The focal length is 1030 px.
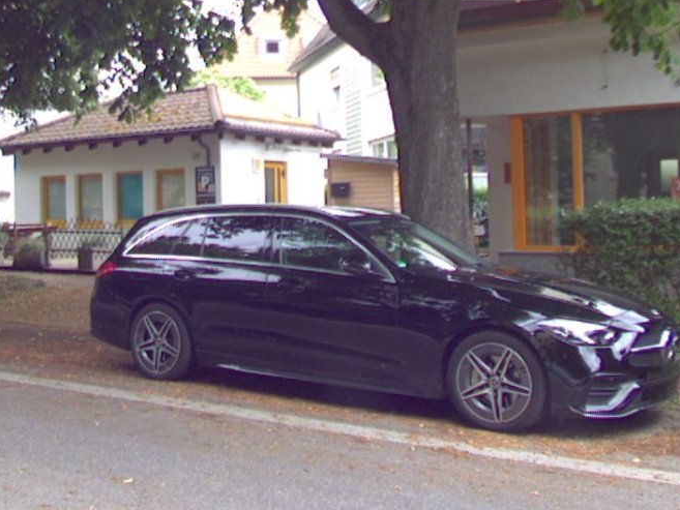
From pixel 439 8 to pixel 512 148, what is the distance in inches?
282

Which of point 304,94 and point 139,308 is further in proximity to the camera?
point 304,94

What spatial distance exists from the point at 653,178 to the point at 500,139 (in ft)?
12.8

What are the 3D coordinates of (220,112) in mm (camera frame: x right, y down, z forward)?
(-2472, -2856, 21124)

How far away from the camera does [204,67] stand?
54.0 ft

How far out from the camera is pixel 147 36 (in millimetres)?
16192

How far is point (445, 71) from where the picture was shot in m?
10.3

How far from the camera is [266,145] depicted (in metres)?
22.3

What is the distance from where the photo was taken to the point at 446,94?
1025 centimetres

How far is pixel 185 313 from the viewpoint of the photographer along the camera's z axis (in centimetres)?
818

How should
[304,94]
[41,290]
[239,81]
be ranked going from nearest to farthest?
[41,290] → [304,94] → [239,81]

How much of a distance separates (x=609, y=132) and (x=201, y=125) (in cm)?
770

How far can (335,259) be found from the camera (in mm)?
8834

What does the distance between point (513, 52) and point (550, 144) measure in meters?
2.07

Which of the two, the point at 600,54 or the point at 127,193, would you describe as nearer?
the point at 600,54

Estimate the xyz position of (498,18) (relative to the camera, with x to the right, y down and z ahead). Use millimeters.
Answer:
(2156, -3218, 14730)

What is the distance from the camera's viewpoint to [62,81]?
1668 centimetres

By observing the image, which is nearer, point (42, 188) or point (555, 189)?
point (555, 189)

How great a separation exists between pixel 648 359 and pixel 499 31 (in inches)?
348

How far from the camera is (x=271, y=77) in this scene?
48.7 m

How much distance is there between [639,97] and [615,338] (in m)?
8.45

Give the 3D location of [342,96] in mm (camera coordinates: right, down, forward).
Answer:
(-6, -5144, 34687)

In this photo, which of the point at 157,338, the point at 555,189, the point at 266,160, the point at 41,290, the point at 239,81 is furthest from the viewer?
the point at 239,81
